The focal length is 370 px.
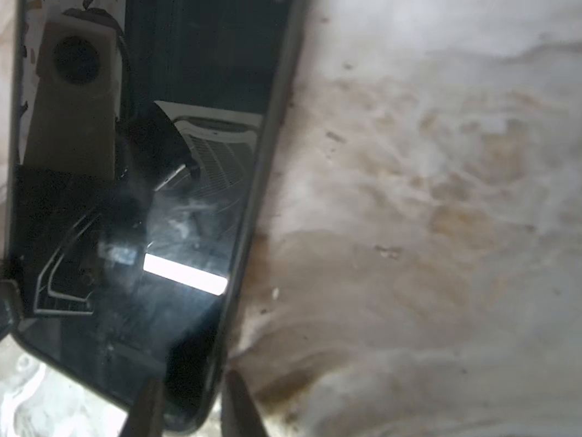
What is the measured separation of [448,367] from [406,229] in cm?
3.0

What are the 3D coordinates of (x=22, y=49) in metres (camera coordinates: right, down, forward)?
(-0.068, -0.040, 0.078)

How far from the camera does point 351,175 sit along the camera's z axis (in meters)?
0.088

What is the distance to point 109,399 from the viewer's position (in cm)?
10.8

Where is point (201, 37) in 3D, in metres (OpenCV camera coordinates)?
(-0.022, -0.041, 0.084)

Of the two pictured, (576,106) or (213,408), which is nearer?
(576,106)

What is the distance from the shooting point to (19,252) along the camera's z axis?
0.098m

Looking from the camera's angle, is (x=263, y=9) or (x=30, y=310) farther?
(x=30, y=310)

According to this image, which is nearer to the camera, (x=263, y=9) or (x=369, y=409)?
(x=263, y=9)

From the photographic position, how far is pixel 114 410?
116 mm

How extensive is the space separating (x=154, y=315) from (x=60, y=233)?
1.43 inches

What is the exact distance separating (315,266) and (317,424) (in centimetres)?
4.0

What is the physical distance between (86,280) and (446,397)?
0.095 m

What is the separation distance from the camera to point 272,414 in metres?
0.106

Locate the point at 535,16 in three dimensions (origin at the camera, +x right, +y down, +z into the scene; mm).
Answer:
(42, -35, 77)

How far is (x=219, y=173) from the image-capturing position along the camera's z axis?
0.296ft

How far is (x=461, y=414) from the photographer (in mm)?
98

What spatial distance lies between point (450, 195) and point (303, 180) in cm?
2.9

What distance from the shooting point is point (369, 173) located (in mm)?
88

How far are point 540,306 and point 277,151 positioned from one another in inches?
2.32

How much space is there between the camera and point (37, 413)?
4.85 inches
